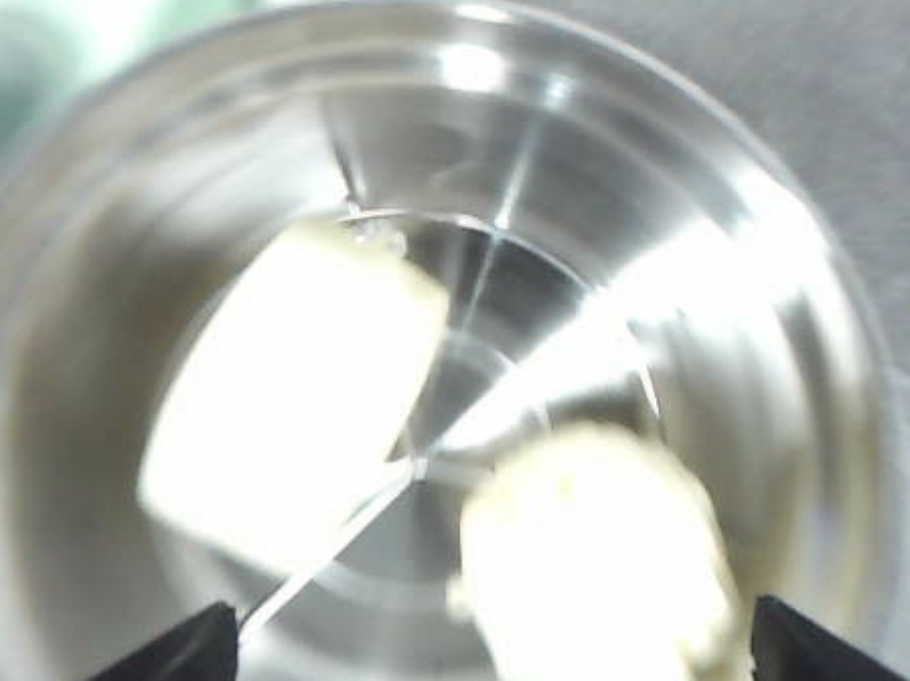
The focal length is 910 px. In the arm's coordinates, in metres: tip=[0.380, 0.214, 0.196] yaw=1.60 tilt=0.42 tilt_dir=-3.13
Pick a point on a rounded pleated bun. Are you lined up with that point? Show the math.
Rounded pleated bun: pixel (602, 578)
Spot straight below the gripper: (496, 578)
Error right in the picture ~ 0.020 m
Error up in the picture ~ 0.001 m
Picture right, in the arm's axes = (cos(yaw), sin(yaw)) = (cos(1.60), sin(1.60)) = (-0.029, 1.000)
Picture up, in the arm's axes = (-sin(yaw), cos(yaw)) = (-1.000, -0.029)
Move = error right * picture right + error up * picture up = 0.020 * (-0.029, 1.000) + 0.001 * (-1.000, -0.029) = (-0.002, 0.020) m
Target = tip + move = (0.380, 0.214) + (-0.002, 0.020) = (0.378, 0.234) m
Length of the move = sqrt((-0.002)**2 + 0.020**2) = 0.02010 m
Lined up (within 0.02 m)? 0.02010 >= 0.02, so no
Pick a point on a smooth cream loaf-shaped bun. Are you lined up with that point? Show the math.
Smooth cream loaf-shaped bun: pixel (290, 398)
Spot straight below the gripper: (496, 578)
Error right in the picture ~ -0.035 m
Error up in the picture ~ 0.033 m
Picture right, in the arm's axes = (cos(yaw), sin(yaw)) = (cos(1.60), sin(1.60)) = (-0.029, 1.000)
Picture up, in the arm's axes = (-sin(yaw), cos(yaw)) = (-1.000, -0.029)
Move = error right * picture right + error up * picture up = -0.035 * (-0.029, 1.000) + 0.033 * (-1.000, -0.029) = (-0.032, -0.036) m
Target = tip + move = (0.380, 0.214) + (-0.032, -0.036) = (0.348, 0.178) m
Length of the move = sqrt((-0.032)**2 + (-0.036)**2) = 0.048 m
Lined up (within 0.02 m)? 0.048 >= 0.02, so no
